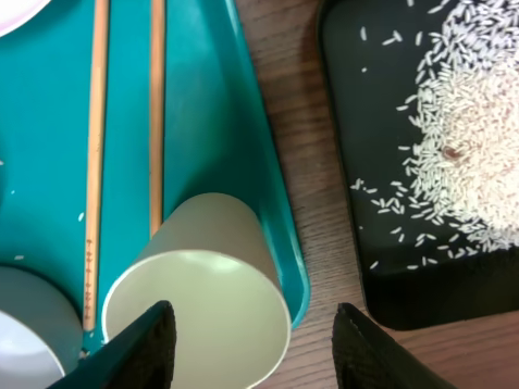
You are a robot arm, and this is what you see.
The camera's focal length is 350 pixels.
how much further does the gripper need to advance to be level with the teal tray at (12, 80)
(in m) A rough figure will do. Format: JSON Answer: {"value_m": 0.12}
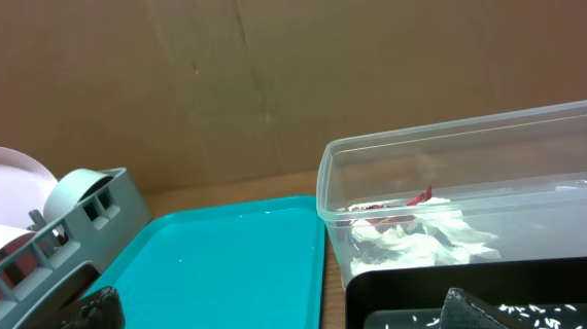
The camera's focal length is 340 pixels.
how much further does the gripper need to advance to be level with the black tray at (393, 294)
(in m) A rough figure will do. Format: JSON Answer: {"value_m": 0.16}
